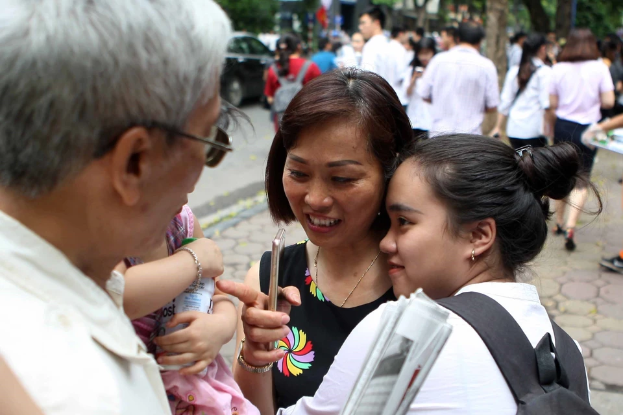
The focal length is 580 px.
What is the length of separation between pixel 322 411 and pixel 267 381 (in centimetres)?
42

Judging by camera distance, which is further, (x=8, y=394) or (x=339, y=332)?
(x=339, y=332)

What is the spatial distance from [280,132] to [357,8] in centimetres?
3611

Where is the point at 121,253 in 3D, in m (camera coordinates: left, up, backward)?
(0.30, -0.07, -0.93)

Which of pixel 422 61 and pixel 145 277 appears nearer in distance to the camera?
pixel 145 277

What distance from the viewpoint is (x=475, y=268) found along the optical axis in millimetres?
1557

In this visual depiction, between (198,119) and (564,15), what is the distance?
72.3 ft

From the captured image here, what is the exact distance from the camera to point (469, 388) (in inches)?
44.5

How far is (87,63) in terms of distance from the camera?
29.1 inches

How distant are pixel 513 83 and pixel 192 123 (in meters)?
6.60

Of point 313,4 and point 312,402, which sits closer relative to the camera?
point 312,402

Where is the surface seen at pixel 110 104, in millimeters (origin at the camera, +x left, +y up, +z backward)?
(265, 137, -771)

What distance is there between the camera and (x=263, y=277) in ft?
6.35

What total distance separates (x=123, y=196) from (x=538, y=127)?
616cm

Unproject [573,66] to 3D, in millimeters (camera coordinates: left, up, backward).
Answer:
(-2739, 1476, -6098)

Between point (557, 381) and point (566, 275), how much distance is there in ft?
14.0

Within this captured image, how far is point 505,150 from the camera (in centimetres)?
165

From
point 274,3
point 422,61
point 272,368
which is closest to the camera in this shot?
point 272,368

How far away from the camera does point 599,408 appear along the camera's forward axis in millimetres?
3225

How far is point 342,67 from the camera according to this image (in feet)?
6.25

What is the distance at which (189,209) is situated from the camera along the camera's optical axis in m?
1.59

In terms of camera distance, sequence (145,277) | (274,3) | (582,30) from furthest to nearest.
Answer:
1. (274,3)
2. (582,30)
3. (145,277)

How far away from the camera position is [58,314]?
0.78 meters
